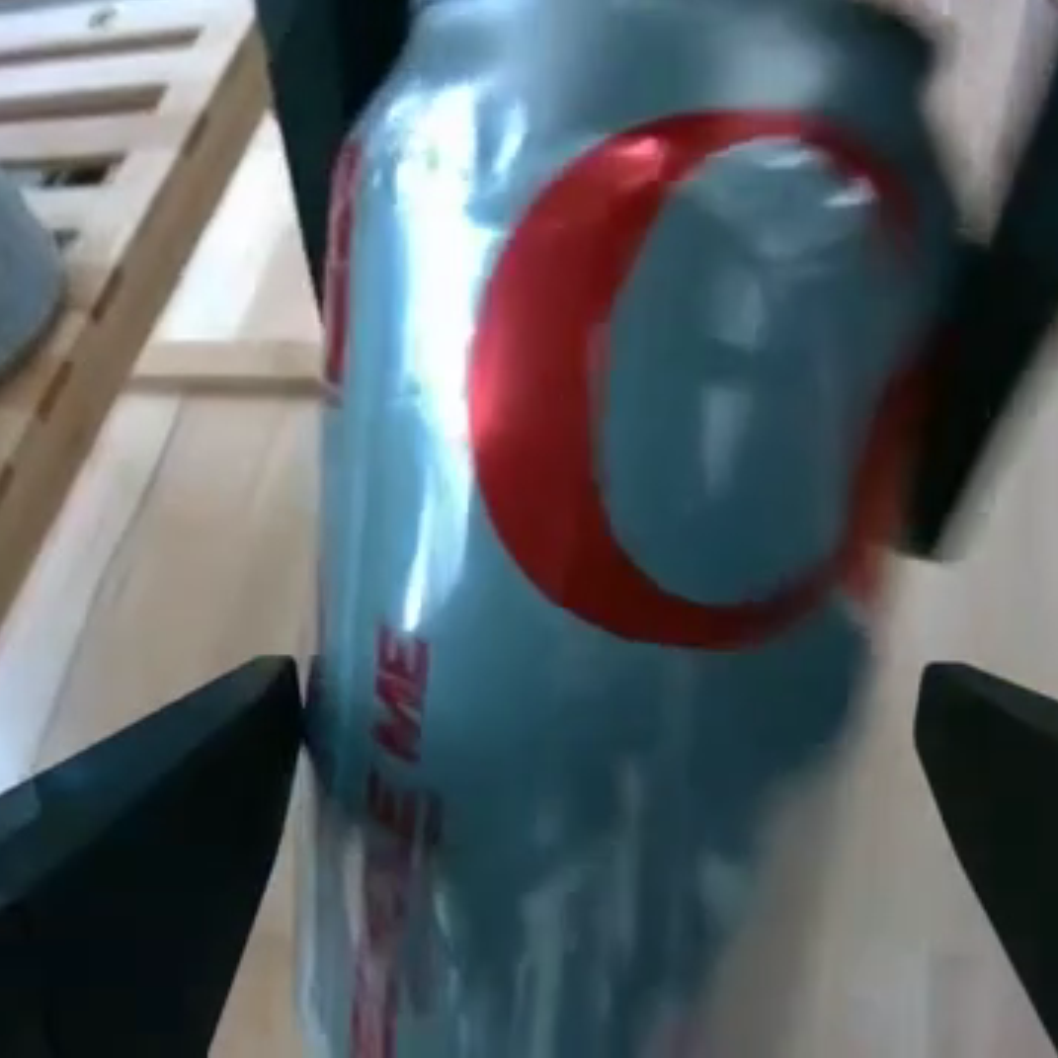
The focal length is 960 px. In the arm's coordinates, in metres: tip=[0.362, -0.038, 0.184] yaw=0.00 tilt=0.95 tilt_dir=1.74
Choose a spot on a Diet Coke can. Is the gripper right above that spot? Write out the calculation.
Diet Coke can: at (644, 223)
Where the gripper would land: (612, 700)
Error right in the image ≈ 0.011 m
Error up in the image ≈ 0.013 m
Image right, in the arm's axes = (cos(yaw), sin(yaw)) = (cos(0.00), sin(0.00)) = (1.000, 0.000)
Image up, in the arm's axes = (-sin(yaw), cos(yaw)) = (0.000, 1.000)
Move = error right * image right + error up * image up = 0.011 * (1.000, 0.000) + 0.013 * (0.000, 1.000) = (0.011, 0.013) m
Target = tip + move = (0.362, -0.038) + (0.011, 0.013) = (0.373, -0.025) m
Length of the move = sqrt(0.011^2 + 0.013^2) = 0.017 m
Lined up (within 0.02 m)? 0.017 < 0.02, so yes
